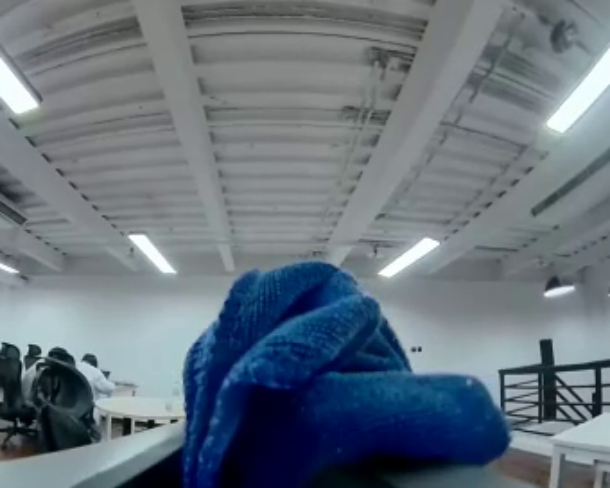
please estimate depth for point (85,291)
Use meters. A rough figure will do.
3.3 m
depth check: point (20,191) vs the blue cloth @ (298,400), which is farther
Point (20,191)
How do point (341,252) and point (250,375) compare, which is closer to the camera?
Point (250,375)
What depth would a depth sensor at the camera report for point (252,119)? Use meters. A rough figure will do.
1.9 m
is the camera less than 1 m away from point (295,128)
No
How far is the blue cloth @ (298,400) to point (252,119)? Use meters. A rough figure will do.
2.1 m
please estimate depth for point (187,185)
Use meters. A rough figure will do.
2.5 m
